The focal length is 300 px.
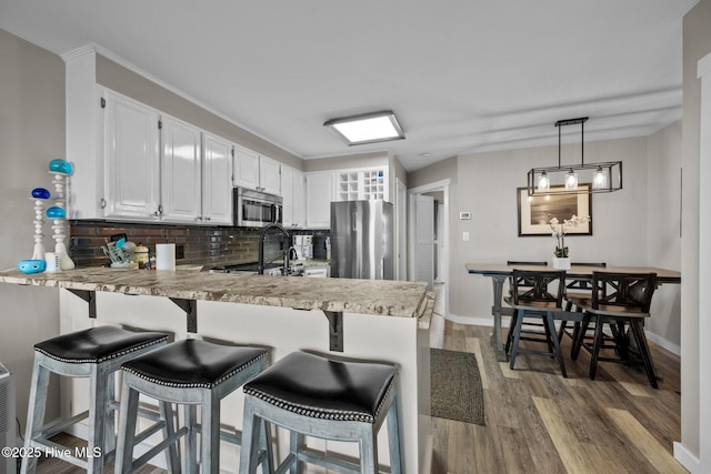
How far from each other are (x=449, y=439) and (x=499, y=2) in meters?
2.46

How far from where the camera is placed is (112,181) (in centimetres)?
191

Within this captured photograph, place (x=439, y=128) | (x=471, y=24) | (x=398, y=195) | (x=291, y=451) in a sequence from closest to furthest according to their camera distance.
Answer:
(x=291, y=451)
(x=471, y=24)
(x=439, y=128)
(x=398, y=195)

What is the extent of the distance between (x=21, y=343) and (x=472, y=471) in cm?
265

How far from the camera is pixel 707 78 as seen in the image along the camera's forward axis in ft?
4.71

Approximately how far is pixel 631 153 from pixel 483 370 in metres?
3.25

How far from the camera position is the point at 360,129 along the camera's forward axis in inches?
123

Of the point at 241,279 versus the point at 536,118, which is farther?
the point at 536,118

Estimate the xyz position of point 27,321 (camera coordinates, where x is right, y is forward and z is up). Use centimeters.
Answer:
(-193, 176, -50)

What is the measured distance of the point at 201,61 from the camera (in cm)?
201

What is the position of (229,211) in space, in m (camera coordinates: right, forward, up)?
(-1.24, 2.93, 0.25)

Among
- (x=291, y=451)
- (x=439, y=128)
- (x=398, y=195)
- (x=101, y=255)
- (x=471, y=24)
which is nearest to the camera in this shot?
(x=291, y=451)

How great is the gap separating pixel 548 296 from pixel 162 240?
3577 millimetres

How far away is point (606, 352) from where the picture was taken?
3.15 m

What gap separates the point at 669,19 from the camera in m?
1.65

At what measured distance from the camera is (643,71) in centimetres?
217

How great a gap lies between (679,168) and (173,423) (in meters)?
4.84

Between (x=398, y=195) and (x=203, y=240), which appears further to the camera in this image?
(x=398, y=195)

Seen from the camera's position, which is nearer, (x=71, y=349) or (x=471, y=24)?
(x=71, y=349)

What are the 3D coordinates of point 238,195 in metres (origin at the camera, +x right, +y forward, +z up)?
(-1.17, 2.97, 0.41)

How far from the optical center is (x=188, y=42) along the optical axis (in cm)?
181

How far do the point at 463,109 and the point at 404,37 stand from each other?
1.25 metres

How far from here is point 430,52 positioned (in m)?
1.92
